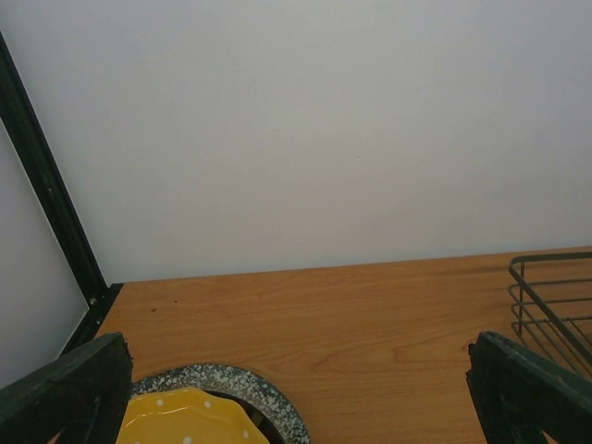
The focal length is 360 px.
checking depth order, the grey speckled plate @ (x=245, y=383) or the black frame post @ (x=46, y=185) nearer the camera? The grey speckled plate
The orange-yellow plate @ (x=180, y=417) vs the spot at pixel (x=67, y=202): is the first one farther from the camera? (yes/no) No
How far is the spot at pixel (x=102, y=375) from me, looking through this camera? Approx. 82 millimeters
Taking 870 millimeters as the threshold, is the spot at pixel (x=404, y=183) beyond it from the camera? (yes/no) No
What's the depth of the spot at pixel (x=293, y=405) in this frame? Approx. 389 millimeters
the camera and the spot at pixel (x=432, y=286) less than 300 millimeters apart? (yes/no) No
